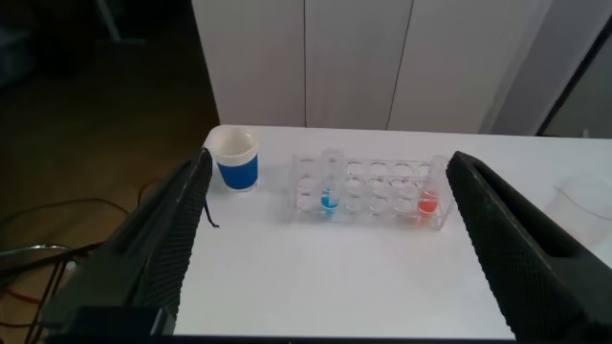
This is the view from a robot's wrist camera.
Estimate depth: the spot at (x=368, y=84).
Roughly 135 cm.
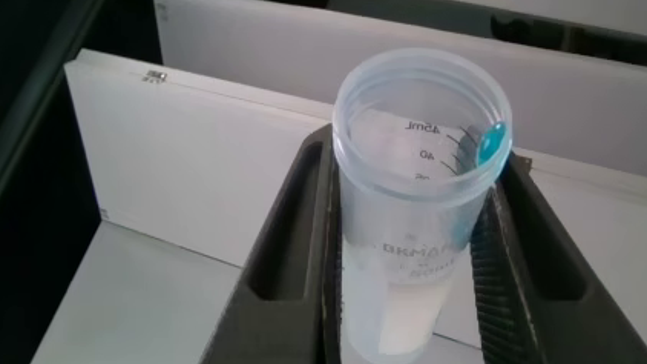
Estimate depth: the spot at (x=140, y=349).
Roughly 115 cm.
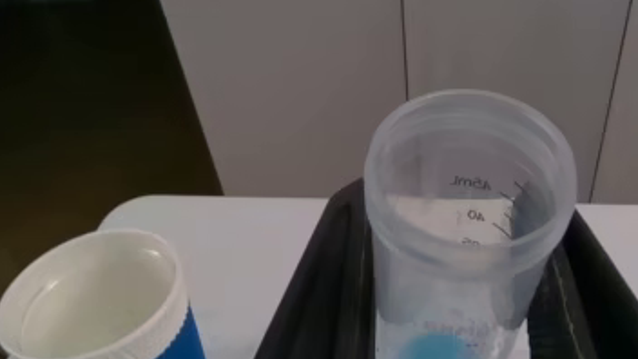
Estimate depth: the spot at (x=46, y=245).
Roughly 168 cm.
